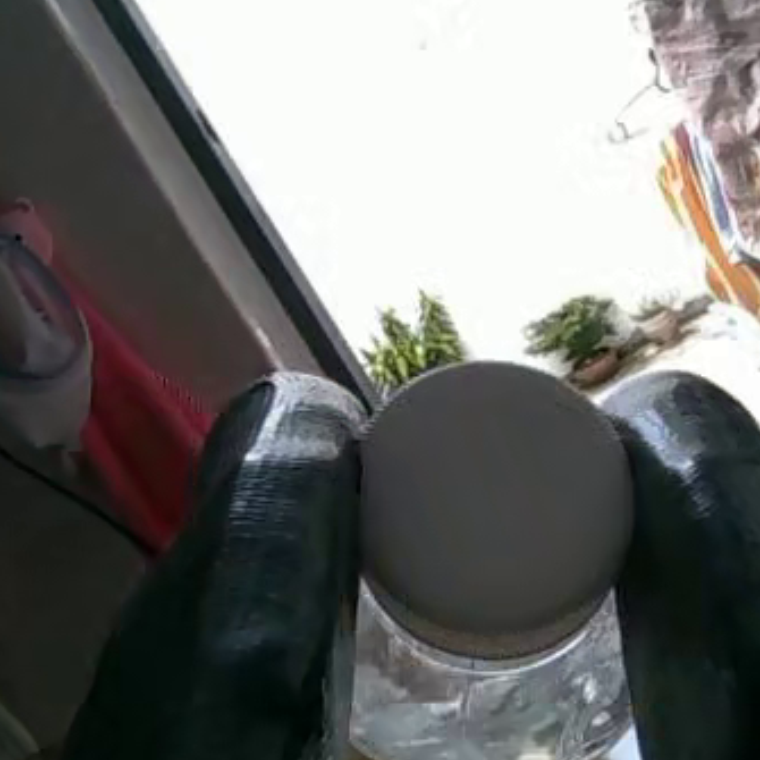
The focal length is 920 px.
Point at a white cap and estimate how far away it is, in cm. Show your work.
Pixel: (493, 473)
Endpoints: (496, 364), (496, 656)
Apparent size = 656 − 364 = 292 px
Actual size ≈ 2.8 cm
Distance from the camera = focal length × actual size / apparent size = 920 × 2.8 / 292 = 8.8 cm
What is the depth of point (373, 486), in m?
0.088
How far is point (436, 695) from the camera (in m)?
0.106
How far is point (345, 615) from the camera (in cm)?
7.2
